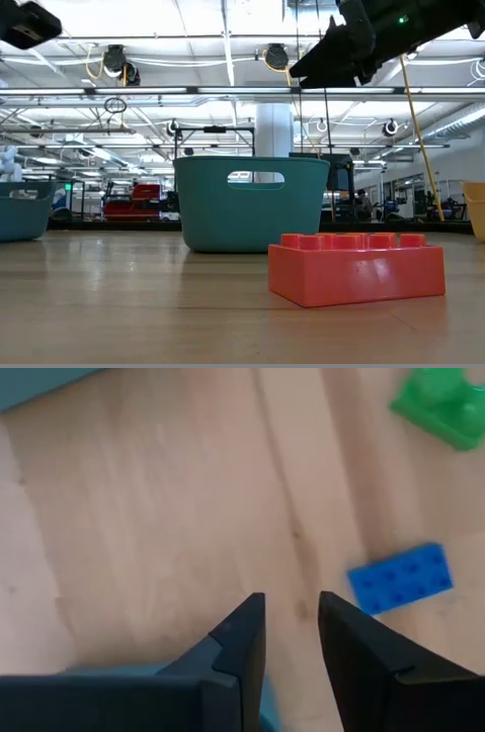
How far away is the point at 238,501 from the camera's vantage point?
0.791 feet

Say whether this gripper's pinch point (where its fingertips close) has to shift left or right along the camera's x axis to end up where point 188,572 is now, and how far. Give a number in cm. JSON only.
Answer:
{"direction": "left", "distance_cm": 5.7}

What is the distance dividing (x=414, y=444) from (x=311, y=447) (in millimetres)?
73

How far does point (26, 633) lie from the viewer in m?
0.27

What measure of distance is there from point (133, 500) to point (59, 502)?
0.06 m

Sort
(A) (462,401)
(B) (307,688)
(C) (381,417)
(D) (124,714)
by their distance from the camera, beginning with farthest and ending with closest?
(B) (307,688) → (C) (381,417) → (A) (462,401) → (D) (124,714)

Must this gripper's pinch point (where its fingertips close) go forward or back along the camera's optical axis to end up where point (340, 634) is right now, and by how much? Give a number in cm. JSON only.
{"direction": "back", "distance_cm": 2.7}

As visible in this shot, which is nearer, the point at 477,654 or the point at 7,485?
the point at 477,654

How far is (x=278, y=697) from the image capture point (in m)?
0.25

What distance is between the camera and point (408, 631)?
23.8 cm

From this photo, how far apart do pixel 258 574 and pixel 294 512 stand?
0.05 metres

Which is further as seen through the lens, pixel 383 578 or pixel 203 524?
pixel 203 524

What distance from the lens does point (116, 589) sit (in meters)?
0.26

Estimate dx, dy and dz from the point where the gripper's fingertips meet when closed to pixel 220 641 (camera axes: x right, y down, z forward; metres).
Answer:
(-0.022, 0.000, -0.037)

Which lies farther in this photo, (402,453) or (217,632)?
(402,453)

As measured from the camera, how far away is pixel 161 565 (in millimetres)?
252

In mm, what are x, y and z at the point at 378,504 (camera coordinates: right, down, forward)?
(99, -33, 231)

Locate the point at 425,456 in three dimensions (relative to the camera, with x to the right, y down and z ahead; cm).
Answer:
(13.1, -6.7, 22.5)

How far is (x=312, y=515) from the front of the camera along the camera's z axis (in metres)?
0.24

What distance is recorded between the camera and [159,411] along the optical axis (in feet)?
0.79

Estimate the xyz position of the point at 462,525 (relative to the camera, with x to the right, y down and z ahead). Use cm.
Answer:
(16.0, -1.8, 22.7)

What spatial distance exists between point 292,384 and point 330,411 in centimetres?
3.3

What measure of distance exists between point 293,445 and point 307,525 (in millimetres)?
59

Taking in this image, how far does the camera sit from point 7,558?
10.41 inches

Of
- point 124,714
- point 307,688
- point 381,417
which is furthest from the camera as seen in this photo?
point 307,688

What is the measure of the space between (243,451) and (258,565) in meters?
0.08

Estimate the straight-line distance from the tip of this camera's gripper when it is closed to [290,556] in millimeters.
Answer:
135
